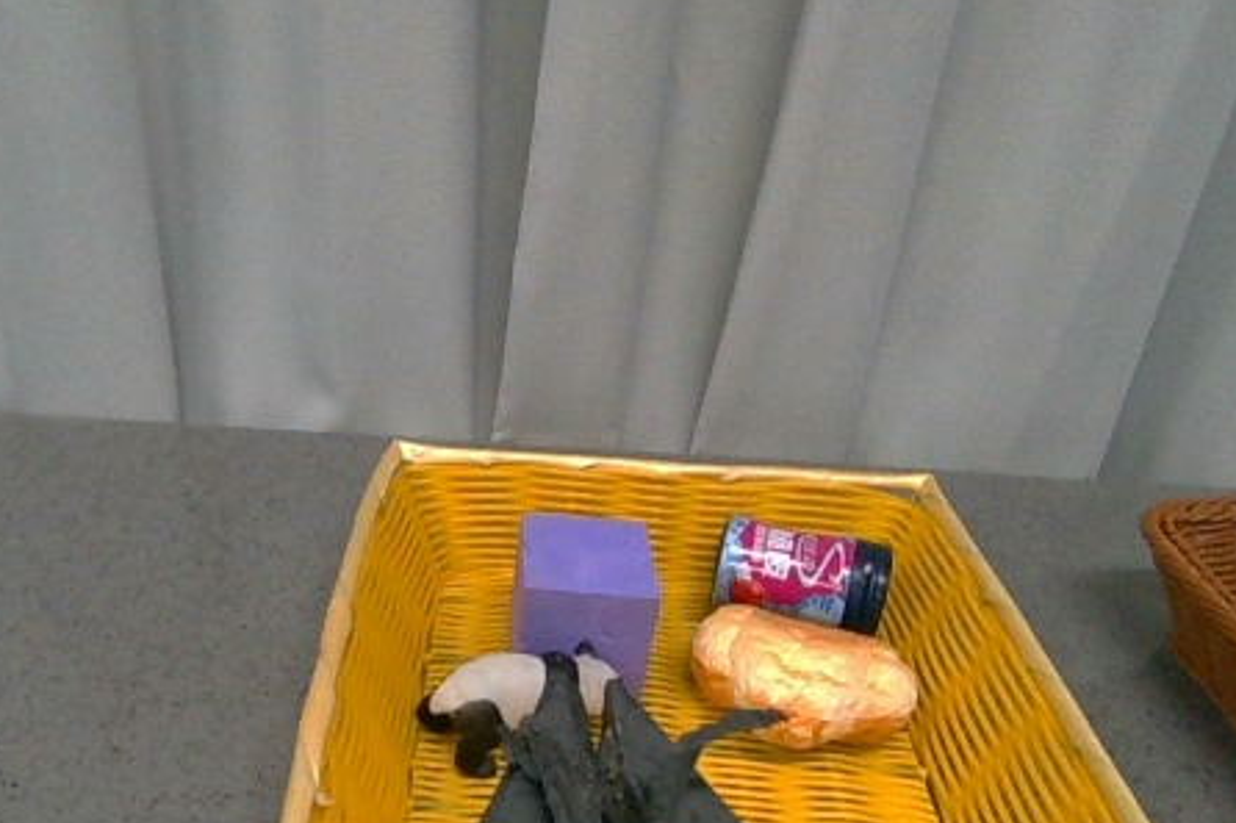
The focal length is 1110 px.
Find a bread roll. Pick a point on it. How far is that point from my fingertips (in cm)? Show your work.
Where the fingertips would meet: pixel (578, 716), depth ~ 10.2 cm
Bread roll: pixel (841, 685), depth ~ 45.2 cm
Ahead = object depth - fingertip depth = 45.2 - 10.2 = 35.0 cm
Right of the fingertips ~ 14.3 cm
Down from the fingertips ~ 5.1 cm
Distance = sqrt(ahead**2 + right**2 + down**2) = sqrt(35.0**2 + 14.3**2 + 5.1**2) = 38.2 cm
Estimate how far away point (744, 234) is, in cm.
62.6
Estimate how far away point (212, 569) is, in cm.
58.2
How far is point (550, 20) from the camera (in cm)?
54.7
